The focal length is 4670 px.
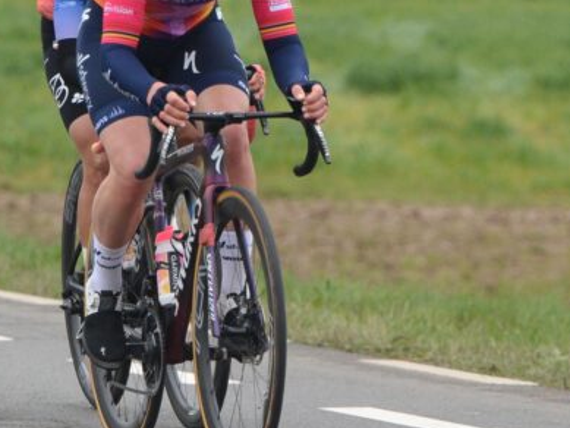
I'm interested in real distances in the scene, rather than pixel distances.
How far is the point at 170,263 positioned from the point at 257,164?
27.3 meters

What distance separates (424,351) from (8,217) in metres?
14.3

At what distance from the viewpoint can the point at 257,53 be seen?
53.0 metres

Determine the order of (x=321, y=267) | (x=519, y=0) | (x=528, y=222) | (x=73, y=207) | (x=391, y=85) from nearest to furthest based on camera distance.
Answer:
1. (x=73, y=207)
2. (x=321, y=267)
3. (x=528, y=222)
4. (x=391, y=85)
5. (x=519, y=0)

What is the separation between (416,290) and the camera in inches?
1098

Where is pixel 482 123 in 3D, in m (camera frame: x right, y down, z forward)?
(1.98, -0.90, 46.67)

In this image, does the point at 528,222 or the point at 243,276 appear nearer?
the point at 243,276

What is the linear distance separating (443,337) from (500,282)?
8.66 metres

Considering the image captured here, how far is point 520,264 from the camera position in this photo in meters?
32.5

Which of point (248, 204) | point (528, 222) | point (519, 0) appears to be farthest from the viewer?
point (519, 0)

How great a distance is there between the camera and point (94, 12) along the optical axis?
634 inches

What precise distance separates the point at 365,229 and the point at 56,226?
102 inches

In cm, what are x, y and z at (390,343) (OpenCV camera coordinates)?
(49, 60, 2159)

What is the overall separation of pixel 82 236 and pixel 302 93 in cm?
326

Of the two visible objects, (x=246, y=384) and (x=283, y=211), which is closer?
(x=246, y=384)

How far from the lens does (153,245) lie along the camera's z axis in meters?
16.0

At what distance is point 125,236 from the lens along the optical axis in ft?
52.8

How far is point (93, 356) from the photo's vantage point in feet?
53.3

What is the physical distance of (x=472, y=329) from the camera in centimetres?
2322

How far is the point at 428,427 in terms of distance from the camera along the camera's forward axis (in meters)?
16.9

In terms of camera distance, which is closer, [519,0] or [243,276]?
[243,276]

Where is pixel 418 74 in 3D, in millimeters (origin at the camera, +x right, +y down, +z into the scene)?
(1462, -1534, 51219)

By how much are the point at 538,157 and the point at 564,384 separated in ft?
81.9
